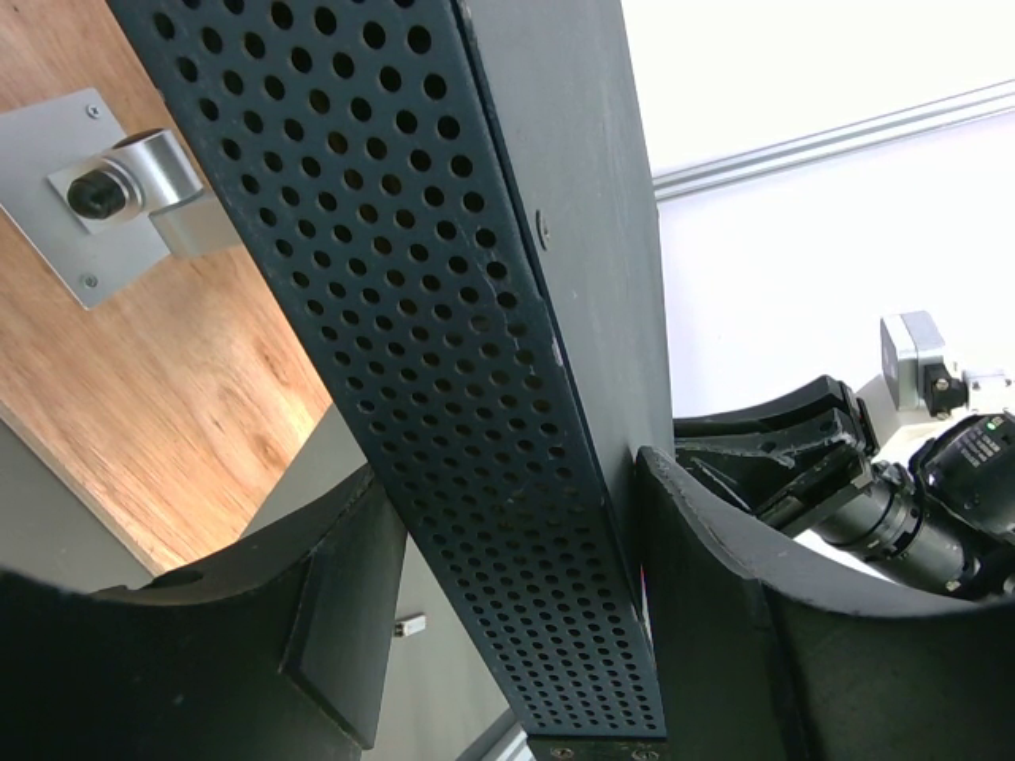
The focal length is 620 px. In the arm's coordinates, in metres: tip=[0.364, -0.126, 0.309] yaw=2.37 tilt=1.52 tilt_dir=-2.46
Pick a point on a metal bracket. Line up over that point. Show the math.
Metal bracket: at (107, 202)
Spot straight below the gripper: left of the image
Gap right in the image ≈ -0.014 m, ignoring height (the point only appears right of the landing spot because of the viewpoint)
Gap up in the image ≈ 0.184 m
Image right, in the arm's axes = (cos(yaw), sin(yaw)) = (cos(2.37), sin(2.37)) = (-0.717, 0.697)
Image up, in the arm's axes = (-sin(yaw), cos(yaw)) = (-0.697, -0.717)
Move = gap right * image right + gap up * image up = -0.014 * (-0.717, 0.697) + 0.184 * (-0.697, -0.717) = (-0.118, -0.142) m
Goal = tip + move = (0.364, -0.126) + (-0.118, -0.142) = (0.246, -0.268) m
Distance to move = sqrt((-0.118)^2 + (-0.142)^2) = 0.185 m
Lined up before moving (within 0.02 m)? 0.185 >= 0.02, so no
